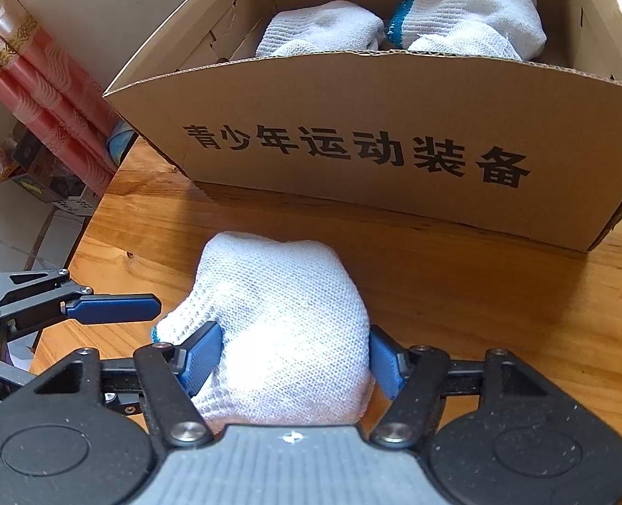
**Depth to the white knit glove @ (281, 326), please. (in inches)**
The camera is 5.1in from the white knit glove @ (281, 326).

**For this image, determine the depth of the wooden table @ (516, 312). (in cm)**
15.2cm from the camera.

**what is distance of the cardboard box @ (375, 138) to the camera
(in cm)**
The depth is 14.4cm.

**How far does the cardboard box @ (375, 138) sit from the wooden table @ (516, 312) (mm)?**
It's about 110mm.

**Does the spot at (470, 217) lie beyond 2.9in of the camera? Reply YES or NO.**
YES

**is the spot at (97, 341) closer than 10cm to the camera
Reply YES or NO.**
NO

